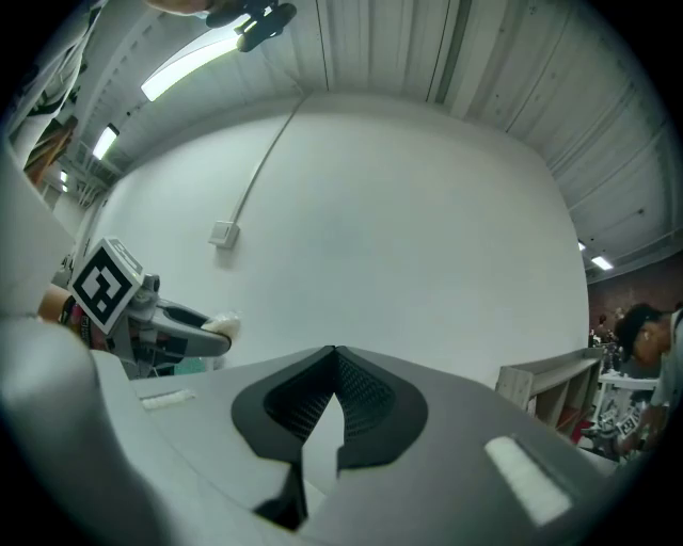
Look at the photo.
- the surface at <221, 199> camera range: 56.3 centimeters
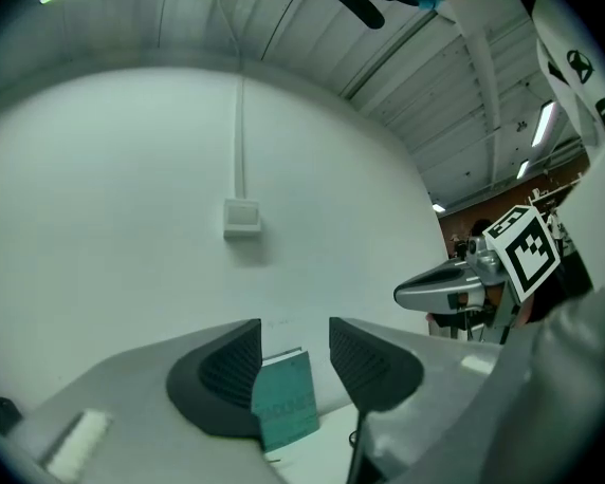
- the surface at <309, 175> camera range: 55.1 centimeters
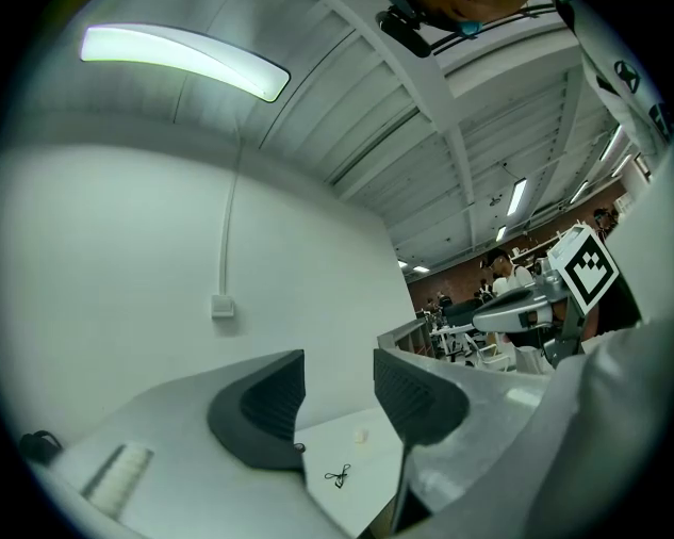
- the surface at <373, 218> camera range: 203.6 centimeters
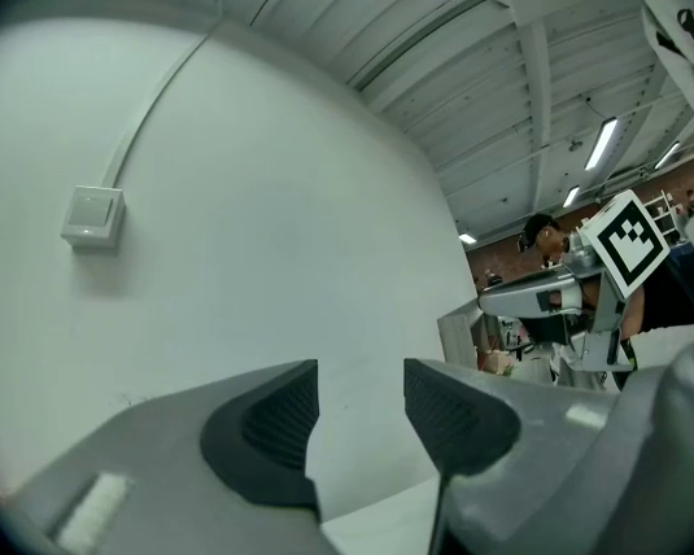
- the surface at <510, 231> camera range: 419.9 centimeters
